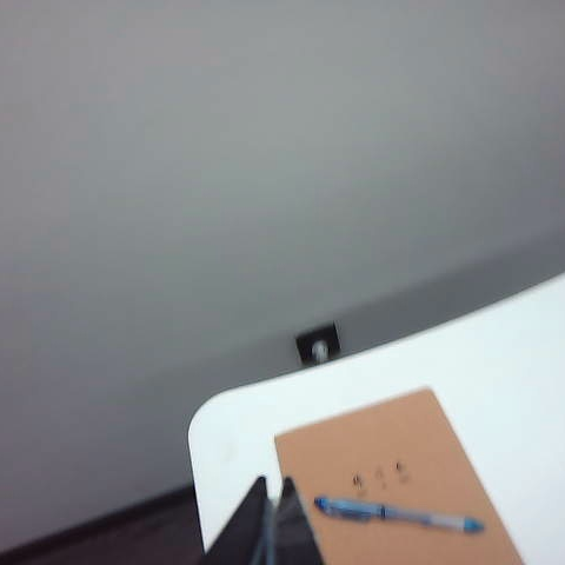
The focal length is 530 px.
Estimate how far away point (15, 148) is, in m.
0.691
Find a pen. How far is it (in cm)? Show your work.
Pixel: (346, 509)
Endpoints: (316, 505), (483, 527)
Size in the image = sqrt((483 - 316)^2 + (527 - 505)^2) = 168 px
Physical size ≈ 14.9 cm
Distance = focal length * physical size / size in the image = 530 * 14.9 / 168 = 47.0 cm
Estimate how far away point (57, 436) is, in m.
1.049
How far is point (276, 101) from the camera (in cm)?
75.6
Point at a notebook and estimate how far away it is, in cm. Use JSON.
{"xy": [393, 452], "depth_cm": 53.7}
